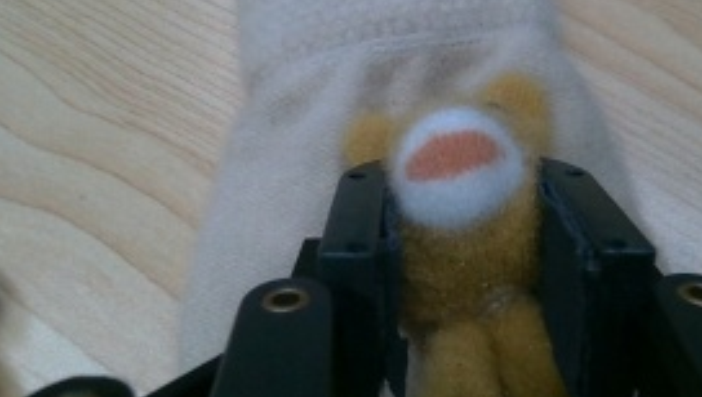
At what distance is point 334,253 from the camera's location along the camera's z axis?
7.3 centimetres

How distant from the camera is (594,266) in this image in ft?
0.225

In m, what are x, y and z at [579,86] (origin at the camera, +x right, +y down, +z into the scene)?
(0.052, -0.026, 0.122)

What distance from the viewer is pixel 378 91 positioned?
0.113 m

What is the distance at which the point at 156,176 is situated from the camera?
13.8 centimetres

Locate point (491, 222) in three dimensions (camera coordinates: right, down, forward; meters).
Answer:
(0.022, 0.004, 0.085)

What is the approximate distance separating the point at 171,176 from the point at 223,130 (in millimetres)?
16

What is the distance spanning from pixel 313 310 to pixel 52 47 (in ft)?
0.424

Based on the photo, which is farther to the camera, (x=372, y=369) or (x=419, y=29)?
(x=419, y=29)

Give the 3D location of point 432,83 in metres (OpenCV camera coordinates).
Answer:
(0.017, -0.024, 0.114)

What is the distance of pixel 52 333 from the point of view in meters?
0.127

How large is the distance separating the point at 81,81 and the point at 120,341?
0.070 metres

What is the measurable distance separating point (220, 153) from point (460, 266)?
0.074 meters

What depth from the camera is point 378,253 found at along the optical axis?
74 millimetres

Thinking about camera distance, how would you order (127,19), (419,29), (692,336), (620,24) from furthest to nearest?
(127,19)
(620,24)
(419,29)
(692,336)

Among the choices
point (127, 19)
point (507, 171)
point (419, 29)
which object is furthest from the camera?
point (127, 19)

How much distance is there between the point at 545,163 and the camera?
93 mm

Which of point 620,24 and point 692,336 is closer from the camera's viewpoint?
point 692,336

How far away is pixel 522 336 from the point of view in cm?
8.5

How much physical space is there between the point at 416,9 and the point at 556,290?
0.235 feet

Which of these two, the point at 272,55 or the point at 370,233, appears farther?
the point at 272,55

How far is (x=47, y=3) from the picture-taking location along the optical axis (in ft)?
0.540
